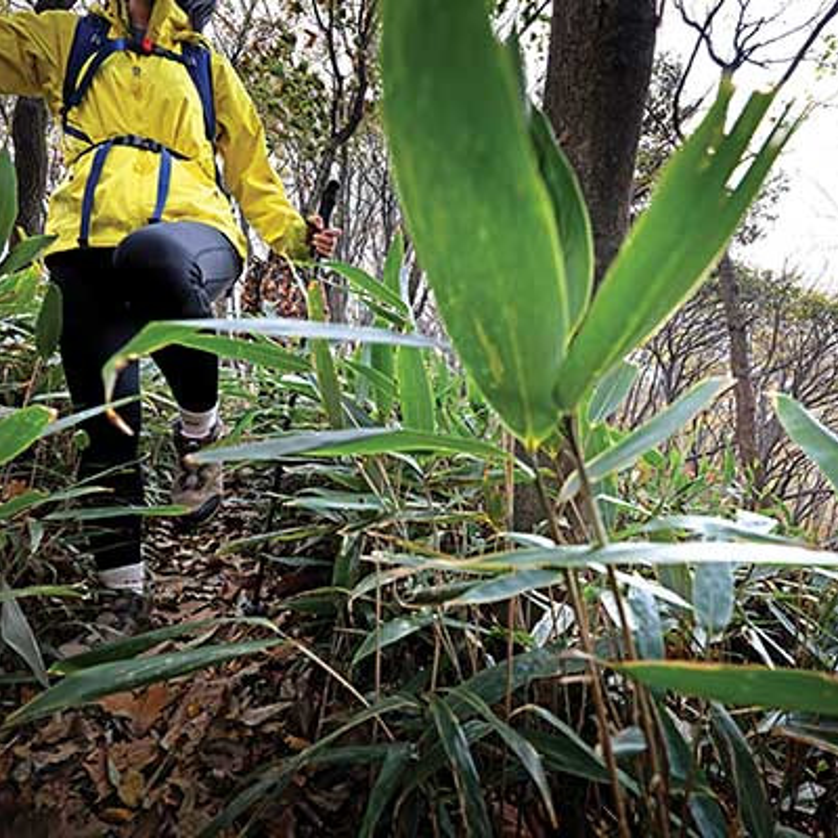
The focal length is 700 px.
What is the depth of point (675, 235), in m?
0.51
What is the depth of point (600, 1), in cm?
109.9
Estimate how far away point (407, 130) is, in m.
0.45
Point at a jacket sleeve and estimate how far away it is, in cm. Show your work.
Location: (254, 166)
Edge pixels: (212, 55), (296, 258)
Size in the image = sqrt((296 - 212)^2 + (258 - 55)^2) = 220 px
Actual size: about 52.3 cm
Distance from the camera = focal length * actual size / size in the image = 700 * 52.3 / 220 = 166.4 cm
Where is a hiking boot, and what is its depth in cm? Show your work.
Location: (197, 476)
Edge pixels: (193, 438), (197, 520)
Size in the image = sqrt((197 - 193)^2 + (520 - 438)^2) = 82 px
Actual size: about 18.1 cm
Distance from the camera = focal length * actual size / size in the image = 700 * 18.1 / 82 = 154.5 cm
